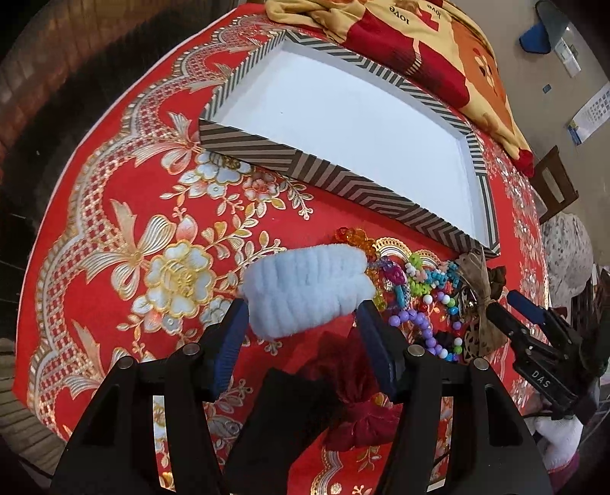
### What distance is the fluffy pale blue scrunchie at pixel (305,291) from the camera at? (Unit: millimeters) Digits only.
131

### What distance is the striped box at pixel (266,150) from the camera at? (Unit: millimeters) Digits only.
160

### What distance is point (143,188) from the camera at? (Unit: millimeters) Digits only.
153

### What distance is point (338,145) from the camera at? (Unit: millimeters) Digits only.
213

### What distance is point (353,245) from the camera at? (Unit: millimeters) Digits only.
180

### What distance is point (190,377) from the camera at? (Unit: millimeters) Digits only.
62

